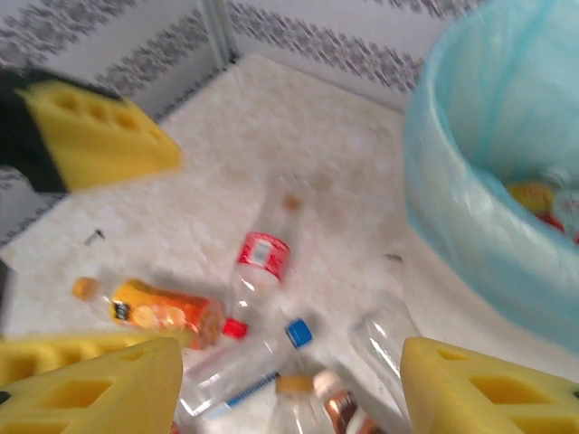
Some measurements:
Prompt: Taking the gripper as zero, is the bottle at (236,371)'s sideways error toward the camera's left or right?
Response: Left.

Prompt: Sweeping across the image from its right edge, which of the white cap at (327,380) or the bottle at (236,371) would the gripper draw level with first?
Response: The white cap.

Prompt: Sorting the red cap at (233,329) and the white cap at (327,380) by pixel x in descending order, which comes first, the red cap at (233,329) or the white cap at (327,380)?
Response: The white cap.

